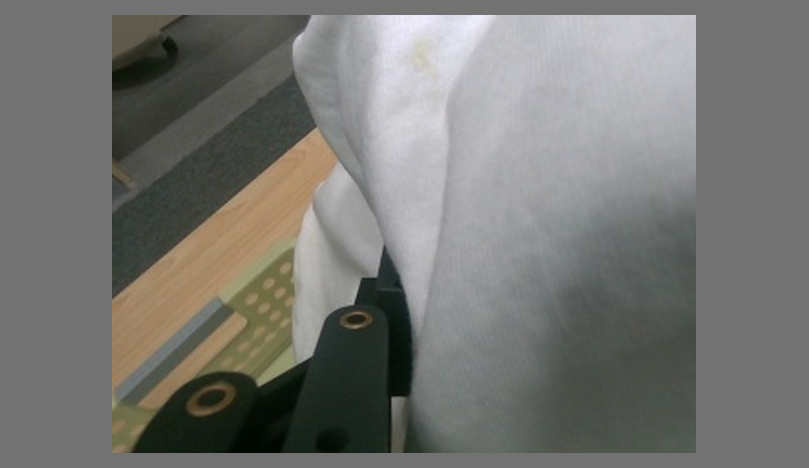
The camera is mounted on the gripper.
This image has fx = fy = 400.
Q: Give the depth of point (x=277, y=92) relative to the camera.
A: 145 cm
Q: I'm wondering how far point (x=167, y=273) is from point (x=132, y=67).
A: 175 cm
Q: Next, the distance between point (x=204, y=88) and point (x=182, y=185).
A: 47 cm
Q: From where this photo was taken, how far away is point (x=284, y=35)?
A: 161 cm
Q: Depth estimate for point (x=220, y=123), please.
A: 142 cm
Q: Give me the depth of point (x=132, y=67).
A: 169 cm
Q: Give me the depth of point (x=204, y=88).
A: 153 cm
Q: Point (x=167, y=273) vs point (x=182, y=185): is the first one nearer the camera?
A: Yep
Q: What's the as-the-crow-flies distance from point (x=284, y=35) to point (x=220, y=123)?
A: 49 cm
